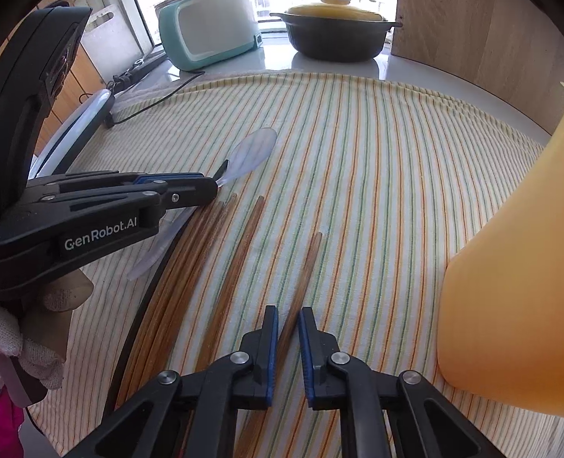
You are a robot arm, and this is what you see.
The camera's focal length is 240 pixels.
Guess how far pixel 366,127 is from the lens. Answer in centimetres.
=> 18.8 cm, roughly.
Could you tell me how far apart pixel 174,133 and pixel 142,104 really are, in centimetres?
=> 12.1 cm or so.
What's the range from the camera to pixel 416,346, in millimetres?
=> Maybe 105 mm.
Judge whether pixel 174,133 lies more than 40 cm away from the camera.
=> no
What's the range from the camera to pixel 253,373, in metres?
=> Looks like 0.069 m.
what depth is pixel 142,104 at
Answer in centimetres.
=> Depth: 25.4 cm.
